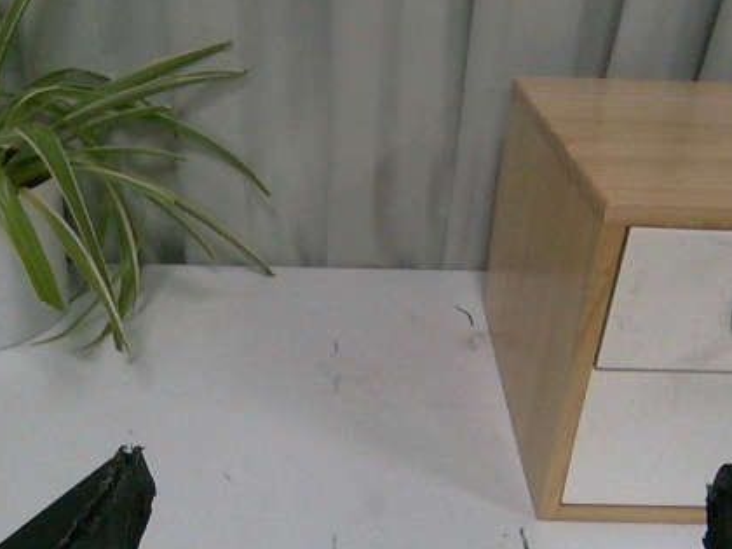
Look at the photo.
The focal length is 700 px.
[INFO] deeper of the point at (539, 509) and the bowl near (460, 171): Not visible
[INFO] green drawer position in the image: Can't see any green drawer
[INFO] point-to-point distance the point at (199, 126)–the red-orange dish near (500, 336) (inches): Red-orange dish not found
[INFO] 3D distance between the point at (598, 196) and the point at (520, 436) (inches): 8
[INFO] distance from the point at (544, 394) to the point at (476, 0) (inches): 13
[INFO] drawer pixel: (677, 291)
